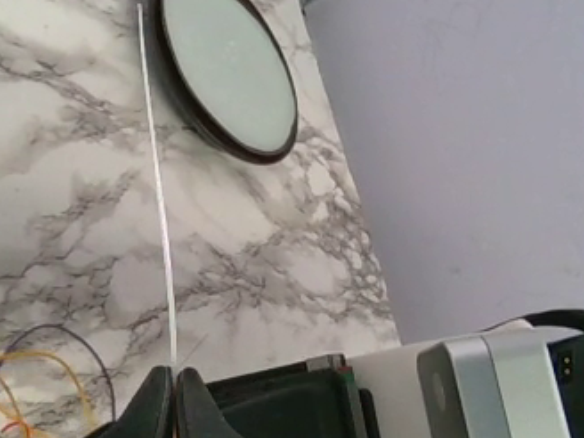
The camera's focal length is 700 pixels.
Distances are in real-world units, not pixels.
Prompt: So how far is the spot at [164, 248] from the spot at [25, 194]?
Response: Approximately 117 mm

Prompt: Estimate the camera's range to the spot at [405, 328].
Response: Approximately 898 mm

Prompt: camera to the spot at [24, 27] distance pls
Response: Approximately 501 mm

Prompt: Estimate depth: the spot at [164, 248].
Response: Approximately 525 mm

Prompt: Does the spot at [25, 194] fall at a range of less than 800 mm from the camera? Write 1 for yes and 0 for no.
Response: 1

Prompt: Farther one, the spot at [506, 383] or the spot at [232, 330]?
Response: The spot at [232, 330]

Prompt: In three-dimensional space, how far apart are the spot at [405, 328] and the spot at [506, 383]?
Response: Approximately 736 mm

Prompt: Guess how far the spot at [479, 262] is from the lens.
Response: Approximately 856 mm

